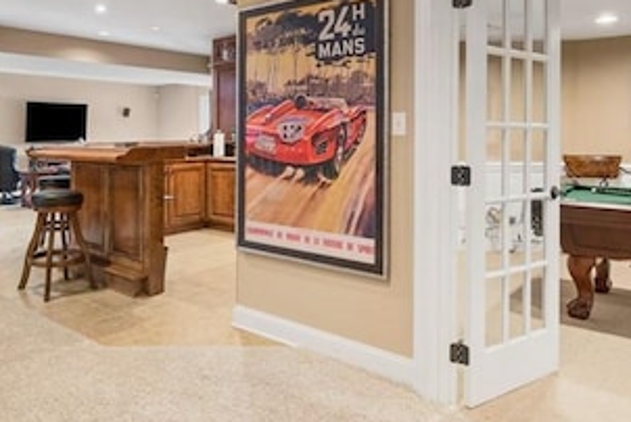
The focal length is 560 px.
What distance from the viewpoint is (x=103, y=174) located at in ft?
13.0

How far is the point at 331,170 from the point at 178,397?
4.27 feet

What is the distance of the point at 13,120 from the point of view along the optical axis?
29.1ft

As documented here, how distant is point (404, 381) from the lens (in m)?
2.83

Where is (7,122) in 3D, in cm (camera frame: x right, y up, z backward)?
(-537, 152, -876)

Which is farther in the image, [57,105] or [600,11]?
[57,105]

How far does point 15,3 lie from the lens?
14.9 feet

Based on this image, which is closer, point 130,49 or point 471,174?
point 471,174

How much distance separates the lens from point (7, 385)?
243 centimetres

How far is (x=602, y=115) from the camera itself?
6.41 metres

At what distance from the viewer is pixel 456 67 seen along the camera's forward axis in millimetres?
2529

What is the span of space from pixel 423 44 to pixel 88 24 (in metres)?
4.55

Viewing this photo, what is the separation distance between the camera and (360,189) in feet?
9.30

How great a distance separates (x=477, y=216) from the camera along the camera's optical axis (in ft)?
8.56

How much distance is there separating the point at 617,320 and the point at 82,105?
883 centimetres

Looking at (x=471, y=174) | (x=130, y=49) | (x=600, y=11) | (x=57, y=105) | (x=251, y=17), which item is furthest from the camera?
(x=57, y=105)

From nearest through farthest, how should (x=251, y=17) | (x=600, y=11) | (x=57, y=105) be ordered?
(x=251, y=17) → (x=600, y=11) → (x=57, y=105)

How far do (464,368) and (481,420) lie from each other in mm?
215

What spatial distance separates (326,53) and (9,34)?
15.2 feet

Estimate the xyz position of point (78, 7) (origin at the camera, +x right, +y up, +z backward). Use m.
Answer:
(-2.27, 1.95, -4.82)

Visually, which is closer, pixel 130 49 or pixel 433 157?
pixel 433 157

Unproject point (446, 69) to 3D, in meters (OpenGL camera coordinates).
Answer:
(0.54, 0.62, -2.52)

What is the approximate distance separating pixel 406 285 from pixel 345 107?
89 cm
